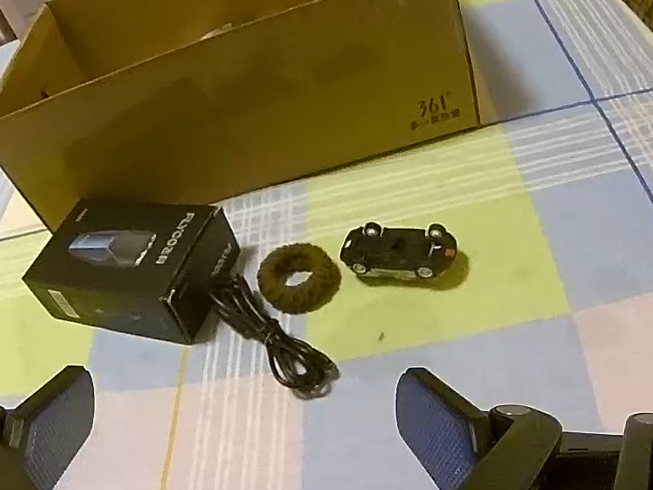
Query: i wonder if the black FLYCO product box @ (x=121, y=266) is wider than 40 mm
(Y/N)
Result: Y
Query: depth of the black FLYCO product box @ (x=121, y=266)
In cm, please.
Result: 38.7 cm
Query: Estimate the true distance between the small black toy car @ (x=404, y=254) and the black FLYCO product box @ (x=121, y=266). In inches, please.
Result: 6.7 in
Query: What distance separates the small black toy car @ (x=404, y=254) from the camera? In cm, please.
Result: 34.9 cm
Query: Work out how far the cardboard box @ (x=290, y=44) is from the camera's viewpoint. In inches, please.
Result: 14.9 in
